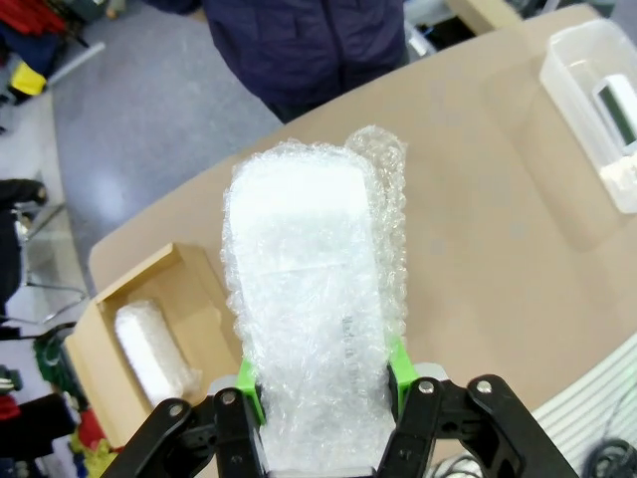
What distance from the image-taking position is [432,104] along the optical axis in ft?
1.779

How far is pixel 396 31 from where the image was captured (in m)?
0.603

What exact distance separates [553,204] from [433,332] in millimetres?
283

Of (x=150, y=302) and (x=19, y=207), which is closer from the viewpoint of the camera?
(x=150, y=302)

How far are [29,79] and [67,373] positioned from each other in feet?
6.415

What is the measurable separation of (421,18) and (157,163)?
1460 millimetres

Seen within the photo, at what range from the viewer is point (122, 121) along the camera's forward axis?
1715 mm

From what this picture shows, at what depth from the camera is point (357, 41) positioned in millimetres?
566

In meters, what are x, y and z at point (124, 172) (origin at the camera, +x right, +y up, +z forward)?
(-1.026, 0.377, 1.667)

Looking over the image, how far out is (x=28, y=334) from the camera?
165.0 centimetres

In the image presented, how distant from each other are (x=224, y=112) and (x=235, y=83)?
165 millimetres

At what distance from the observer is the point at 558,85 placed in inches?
18.09

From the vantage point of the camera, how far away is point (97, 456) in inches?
47.25

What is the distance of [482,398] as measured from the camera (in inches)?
3.72

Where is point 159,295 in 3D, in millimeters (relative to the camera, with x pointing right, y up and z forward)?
(-278, -85, 573)

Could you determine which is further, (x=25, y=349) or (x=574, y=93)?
(x=25, y=349)

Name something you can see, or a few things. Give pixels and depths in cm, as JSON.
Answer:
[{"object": "wrapped clock", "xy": [314, 298], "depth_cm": 11.7}]
